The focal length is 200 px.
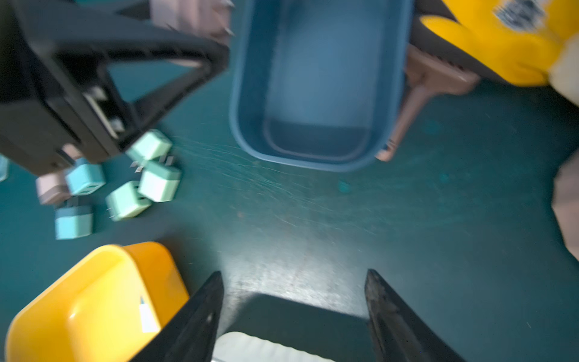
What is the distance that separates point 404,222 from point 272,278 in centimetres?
17.1

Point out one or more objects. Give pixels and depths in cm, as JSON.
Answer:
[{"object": "box", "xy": [241, 93], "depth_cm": 22.5}, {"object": "brown brush", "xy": [431, 78], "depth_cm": 22.8}]

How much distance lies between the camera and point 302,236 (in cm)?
25.5

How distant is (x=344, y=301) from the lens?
237 millimetres

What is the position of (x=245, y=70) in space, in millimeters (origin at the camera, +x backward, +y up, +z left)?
(-228, 107, 49)

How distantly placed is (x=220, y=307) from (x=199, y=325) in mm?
24

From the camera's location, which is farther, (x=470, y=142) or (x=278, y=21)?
(x=278, y=21)

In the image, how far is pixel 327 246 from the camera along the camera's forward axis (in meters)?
0.247

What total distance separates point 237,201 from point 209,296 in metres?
0.202

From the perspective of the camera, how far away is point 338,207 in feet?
0.813

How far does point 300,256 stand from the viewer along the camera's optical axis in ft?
0.833

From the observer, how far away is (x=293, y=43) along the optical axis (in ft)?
0.907

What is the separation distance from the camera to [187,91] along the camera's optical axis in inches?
4.70

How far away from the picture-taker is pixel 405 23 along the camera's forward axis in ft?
0.626

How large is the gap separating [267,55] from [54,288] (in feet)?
1.311

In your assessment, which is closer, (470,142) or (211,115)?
(470,142)

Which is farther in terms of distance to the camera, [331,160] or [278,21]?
[278,21]

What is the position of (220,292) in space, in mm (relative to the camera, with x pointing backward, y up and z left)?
(-96, -53, 33)
